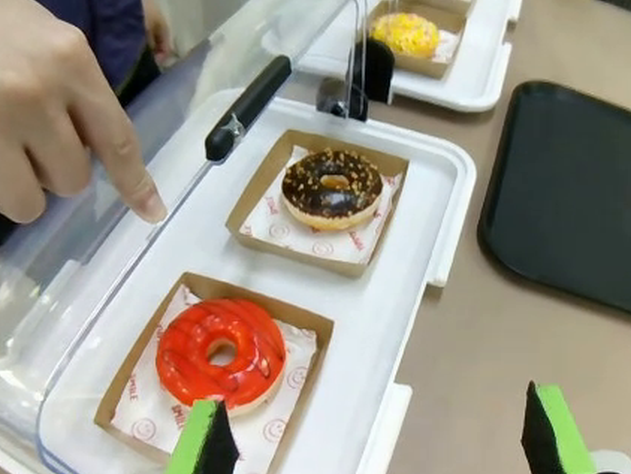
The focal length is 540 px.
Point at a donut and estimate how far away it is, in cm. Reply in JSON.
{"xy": [331, 187], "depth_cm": 50.3}
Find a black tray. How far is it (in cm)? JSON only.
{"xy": [594, 214], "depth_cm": 53.7}
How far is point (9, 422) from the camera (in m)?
0.202
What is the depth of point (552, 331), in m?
0.444
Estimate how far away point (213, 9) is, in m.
1.317
